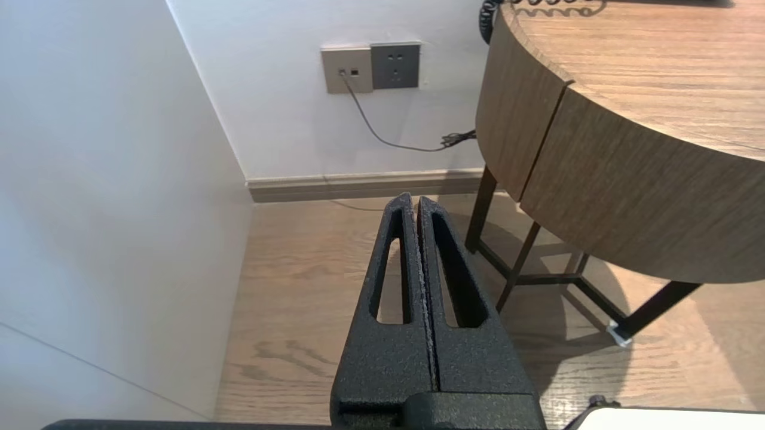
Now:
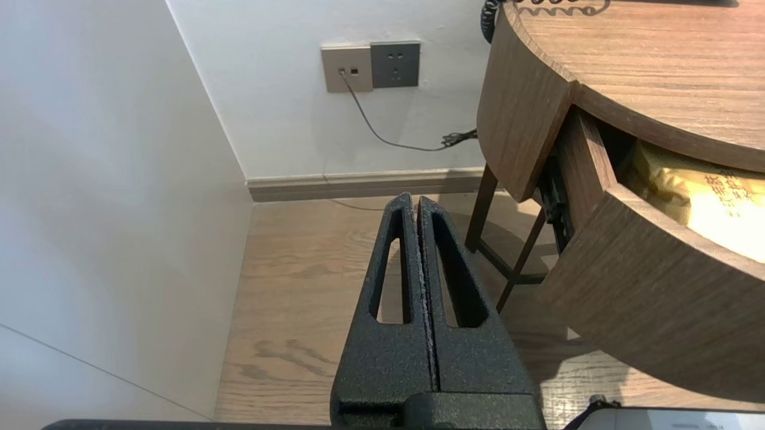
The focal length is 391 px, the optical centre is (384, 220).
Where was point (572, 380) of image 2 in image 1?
[572, 381]
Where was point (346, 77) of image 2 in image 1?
[347, 79]
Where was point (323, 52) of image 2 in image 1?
[323, 54]
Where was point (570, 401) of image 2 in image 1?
[570, 402]
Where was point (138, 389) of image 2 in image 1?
[139, 388]
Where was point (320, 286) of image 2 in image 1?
[320, 286]
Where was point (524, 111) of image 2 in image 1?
[521, 112]
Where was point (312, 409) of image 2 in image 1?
[312, 410]
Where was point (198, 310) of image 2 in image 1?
[198, 310]
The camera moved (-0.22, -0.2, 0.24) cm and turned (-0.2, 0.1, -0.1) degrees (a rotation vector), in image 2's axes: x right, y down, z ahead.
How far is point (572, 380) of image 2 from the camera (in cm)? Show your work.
Match in image 1: (572, 381)
Lens distortion: small
With the camera's turn undone = (572, 381) rotated by (0.2, -0.1, 0.1) degrees = (571, 380)
Shift in x = 571 - 572 = -1 px, too small to triangulate
Estimated depth: about 72.1 cm
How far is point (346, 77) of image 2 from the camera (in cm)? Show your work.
Match in image 1: (347, 79)
Lens distortion: small
With the camera's turn undone = (347, 79) rotated by (0.2, -0.1, 0.1) degrees = (347, 77)
Shift in x = 347 - 346 = 1 px, too small to triangulate
Estimated depth: about 71.6 cm
